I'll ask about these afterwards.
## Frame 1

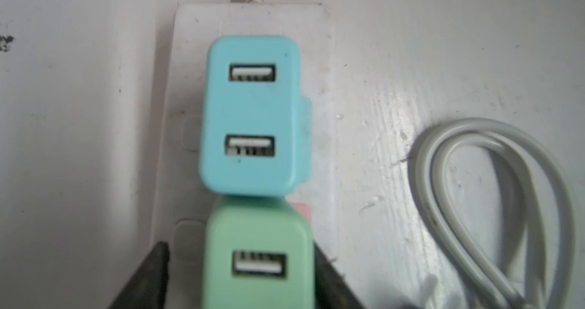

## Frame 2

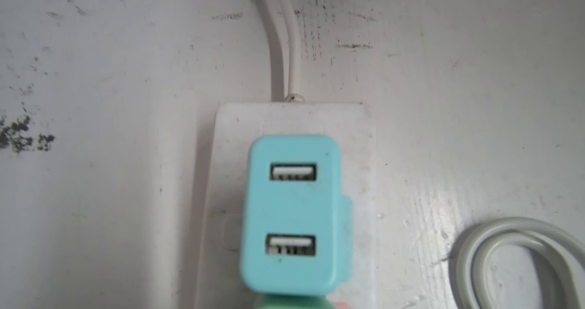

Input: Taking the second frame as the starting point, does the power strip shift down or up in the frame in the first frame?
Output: up
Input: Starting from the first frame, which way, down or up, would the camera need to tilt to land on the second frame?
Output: up
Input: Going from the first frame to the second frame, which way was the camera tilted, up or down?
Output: up
